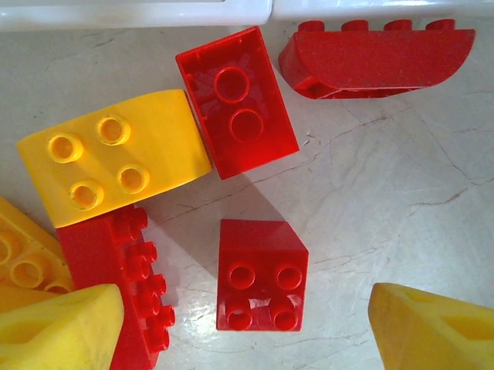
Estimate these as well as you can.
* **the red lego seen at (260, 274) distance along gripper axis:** 0.5 in
